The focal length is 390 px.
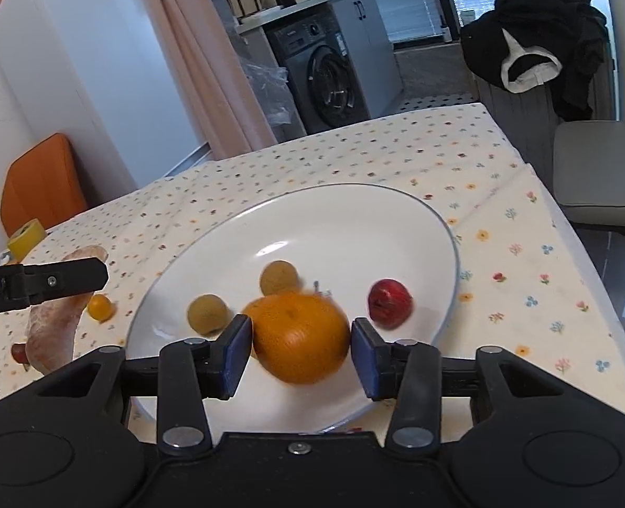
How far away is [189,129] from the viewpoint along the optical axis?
1211 millimetres

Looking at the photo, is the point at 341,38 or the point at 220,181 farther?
the point at 341,38

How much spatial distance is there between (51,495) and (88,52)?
1.183 metres

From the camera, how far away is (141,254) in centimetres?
40.6

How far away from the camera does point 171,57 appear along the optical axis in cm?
109.2

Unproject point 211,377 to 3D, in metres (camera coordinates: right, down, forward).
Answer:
(-0.026, 0.032, 0.095)

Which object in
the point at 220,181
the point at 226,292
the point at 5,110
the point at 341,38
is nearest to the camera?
the point at 226,292

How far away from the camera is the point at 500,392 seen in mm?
70

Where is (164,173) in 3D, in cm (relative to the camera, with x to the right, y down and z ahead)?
(-46.1, -24.9, 113.9)

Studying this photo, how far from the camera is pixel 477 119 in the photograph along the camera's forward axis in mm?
391

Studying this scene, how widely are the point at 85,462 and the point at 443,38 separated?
2.835 metres

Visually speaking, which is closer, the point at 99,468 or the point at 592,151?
the point at 99,468

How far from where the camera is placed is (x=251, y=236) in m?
0.298

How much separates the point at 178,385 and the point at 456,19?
2783mm

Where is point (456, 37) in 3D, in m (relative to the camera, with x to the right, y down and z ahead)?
(0.990, -1.442, 2.213)

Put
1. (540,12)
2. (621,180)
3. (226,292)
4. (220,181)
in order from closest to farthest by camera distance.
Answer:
(226,292) < (220,181) < (621,180) < (540,12)

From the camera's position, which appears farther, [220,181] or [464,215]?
[220,181]

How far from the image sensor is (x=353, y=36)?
1992 mm

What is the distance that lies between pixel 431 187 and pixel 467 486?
28.6 cm

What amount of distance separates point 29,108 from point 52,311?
4.473 ft

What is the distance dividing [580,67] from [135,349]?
108.6 centimetres

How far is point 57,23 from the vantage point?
30.21 inches

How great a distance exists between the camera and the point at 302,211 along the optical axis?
0.960ft
